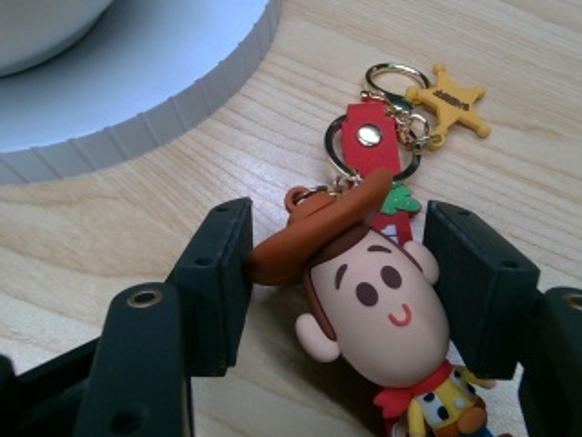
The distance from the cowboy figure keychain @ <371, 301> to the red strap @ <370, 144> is 5.7 cm.
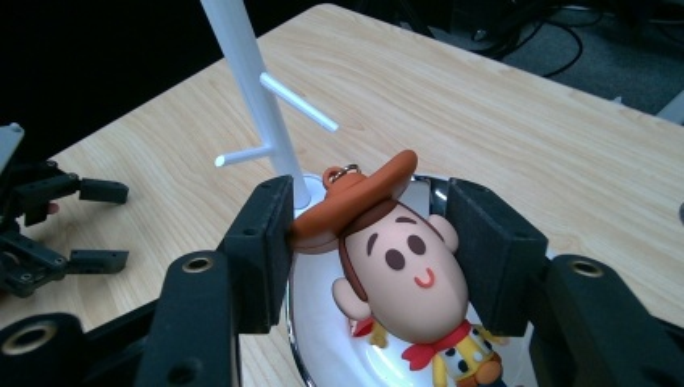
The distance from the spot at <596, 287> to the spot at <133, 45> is 71.9 cm.
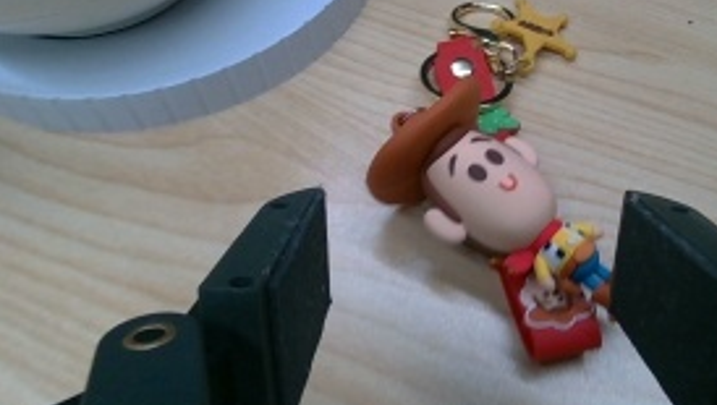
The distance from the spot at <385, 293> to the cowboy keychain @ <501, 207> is 3.9 cm.
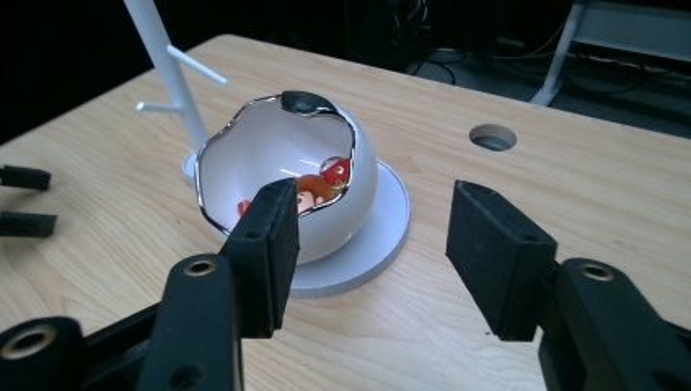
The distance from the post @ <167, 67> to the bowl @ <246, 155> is 10.3 cm.
